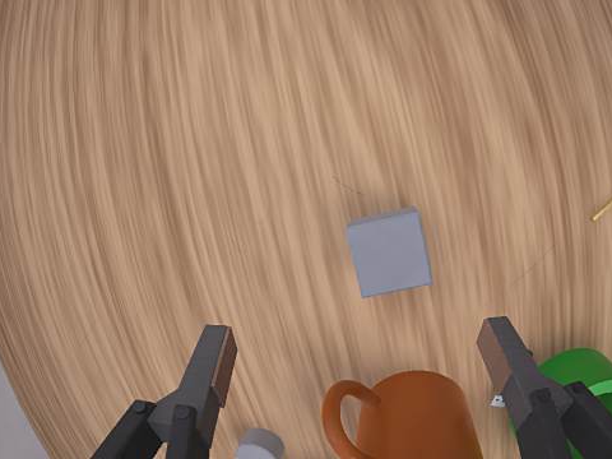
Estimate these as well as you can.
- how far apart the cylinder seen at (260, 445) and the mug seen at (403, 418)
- 0.126m.
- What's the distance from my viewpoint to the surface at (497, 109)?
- 0.184m.
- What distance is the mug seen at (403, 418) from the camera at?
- 0.172m.
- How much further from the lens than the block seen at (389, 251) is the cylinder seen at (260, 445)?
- 0.061m.
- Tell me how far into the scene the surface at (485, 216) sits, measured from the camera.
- 0.196m.
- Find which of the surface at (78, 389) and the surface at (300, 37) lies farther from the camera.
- The surface at (78, 389).
